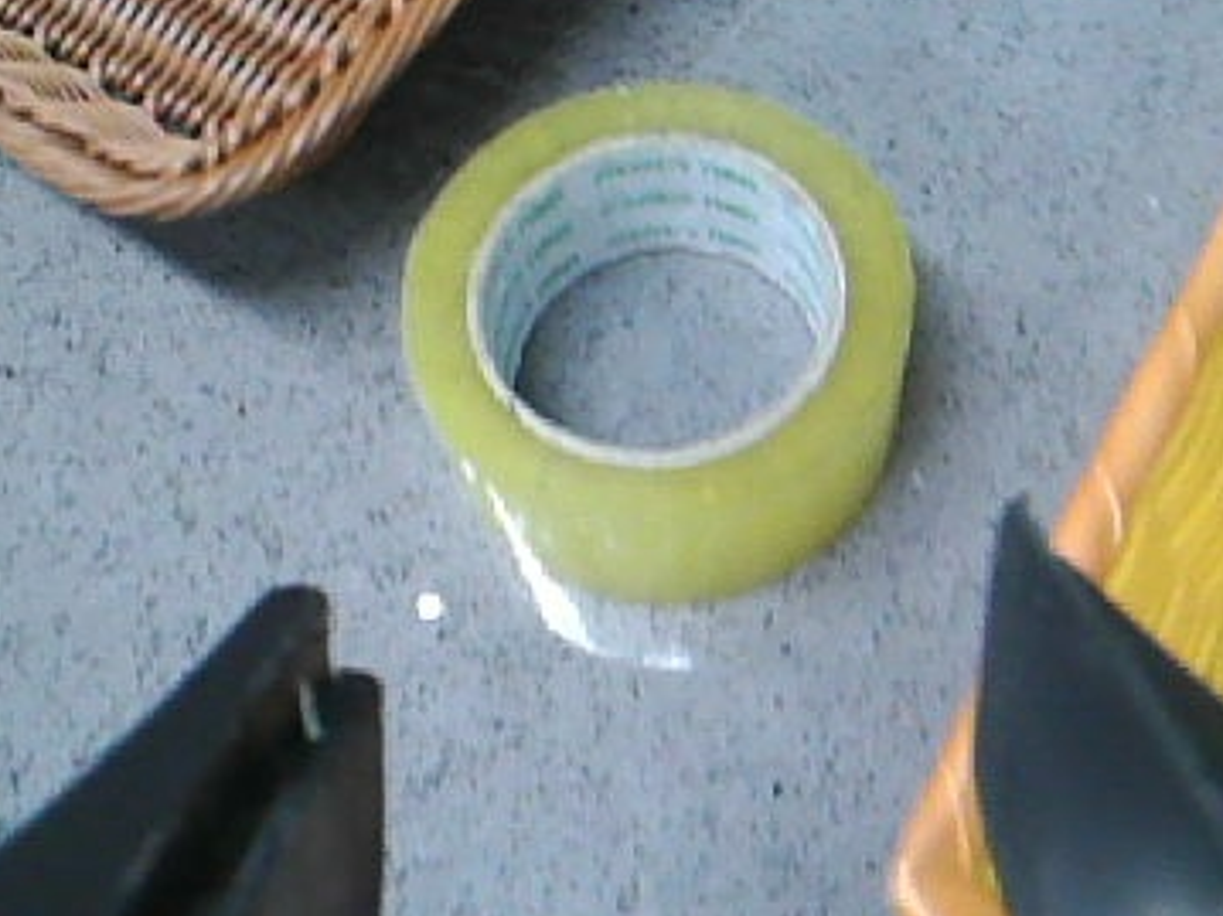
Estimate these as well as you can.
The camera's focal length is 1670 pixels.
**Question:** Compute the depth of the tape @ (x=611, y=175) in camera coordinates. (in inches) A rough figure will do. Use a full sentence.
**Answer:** Measured from the camera, the tape @ (x=611, y=175) is 15 inches away.

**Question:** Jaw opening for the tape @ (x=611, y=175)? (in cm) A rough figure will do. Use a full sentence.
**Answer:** To fit around the tape @ (x=611, y=175), the fingers should spread 11 centimeters.

